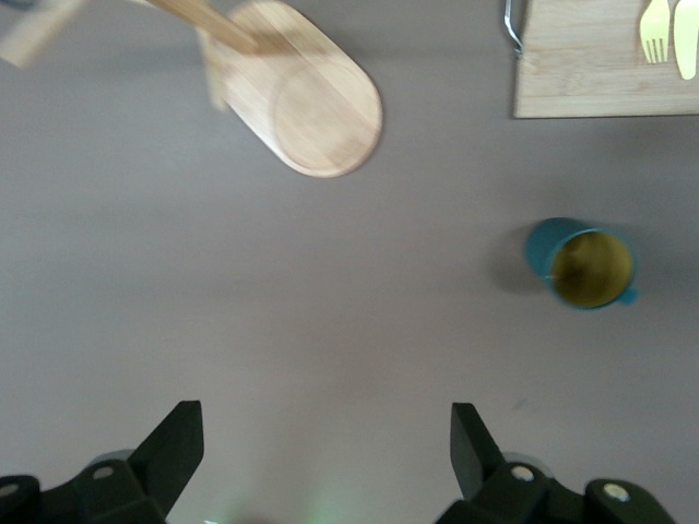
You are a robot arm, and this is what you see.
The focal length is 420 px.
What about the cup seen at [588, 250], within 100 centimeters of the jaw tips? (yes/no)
Yes
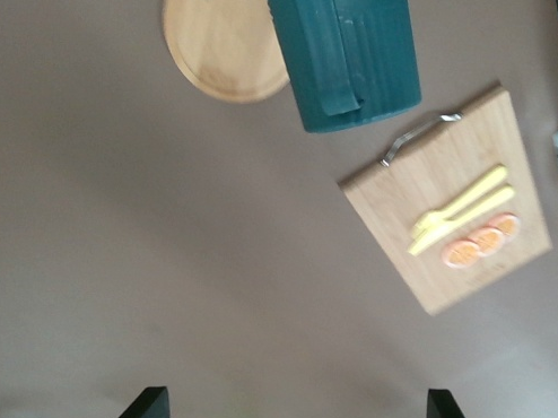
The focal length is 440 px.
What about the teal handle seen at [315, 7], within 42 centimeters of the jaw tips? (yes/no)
Yes
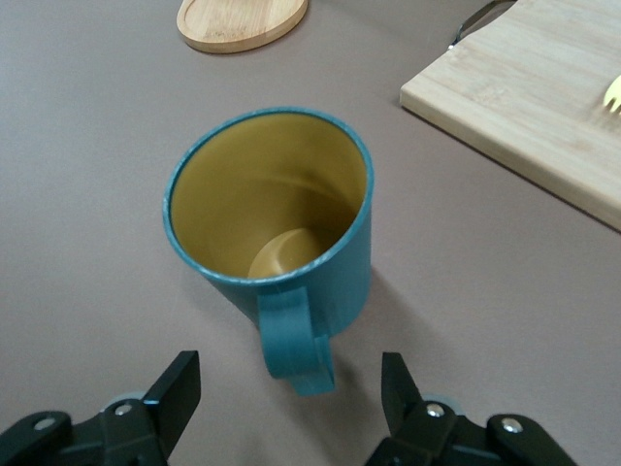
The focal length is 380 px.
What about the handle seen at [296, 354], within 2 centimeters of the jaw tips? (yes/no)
No
